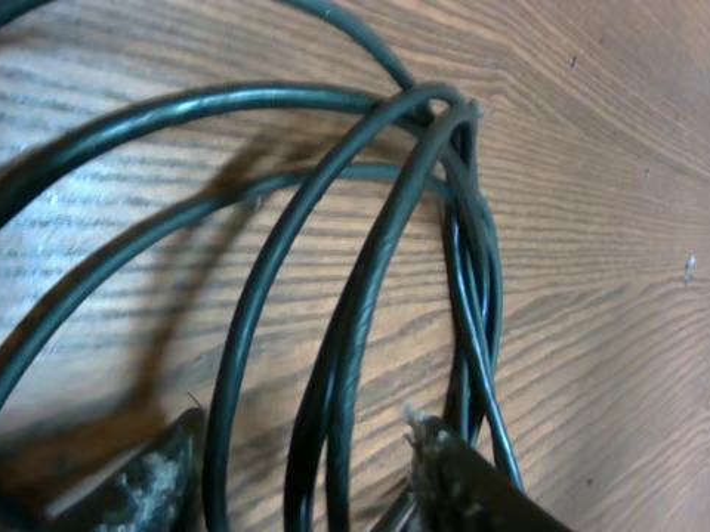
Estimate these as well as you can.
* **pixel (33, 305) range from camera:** 8 cm
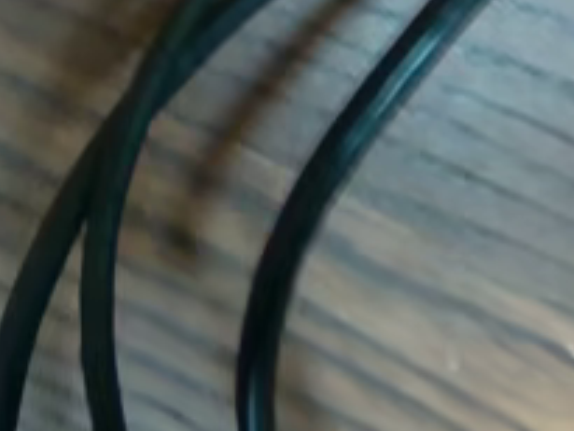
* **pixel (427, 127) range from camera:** 13 cm
